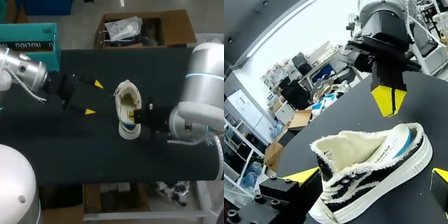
Depth to the point at (325, 81), please. I need it in cm. Number only.
160.5
Tell me which of the point at (443, 136) and the shoe near (369, 168) sits nearer to the lens.
shoe near (369, 168)
Which is the far one, the point at (429, 155) or the point at (298, 50)?
point at (298, 50)
Quick one: the point at (276, 200) or the point at (245, 109), which is farther out from the camera?
point at (245, 109)
200 cm: is the point at (258, 124) farther than that from the camera? Answer yes or no.
yes
